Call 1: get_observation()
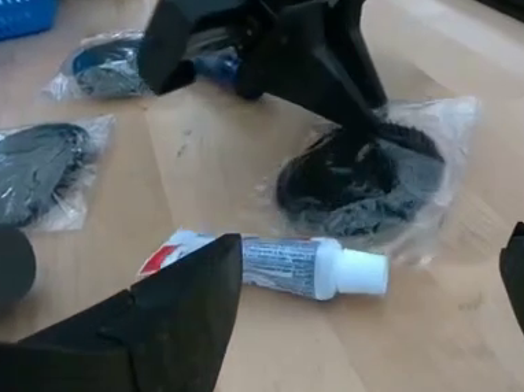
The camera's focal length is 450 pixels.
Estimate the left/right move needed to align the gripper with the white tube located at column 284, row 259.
27 millimeters to the left
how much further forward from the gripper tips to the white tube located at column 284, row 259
60 millimeters
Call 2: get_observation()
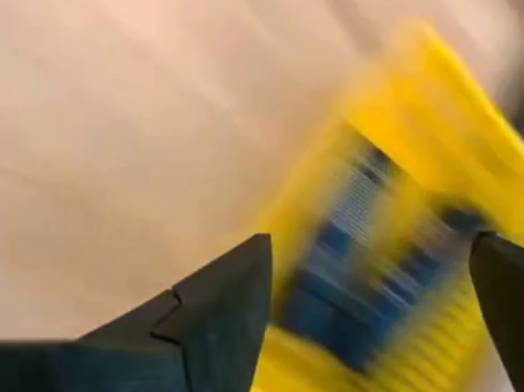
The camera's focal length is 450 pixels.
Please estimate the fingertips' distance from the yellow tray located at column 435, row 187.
111 millimeters
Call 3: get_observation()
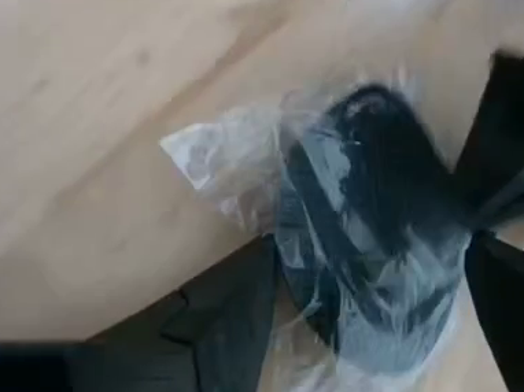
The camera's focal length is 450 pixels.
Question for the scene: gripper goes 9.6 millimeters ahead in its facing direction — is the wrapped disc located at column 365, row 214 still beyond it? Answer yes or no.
yes
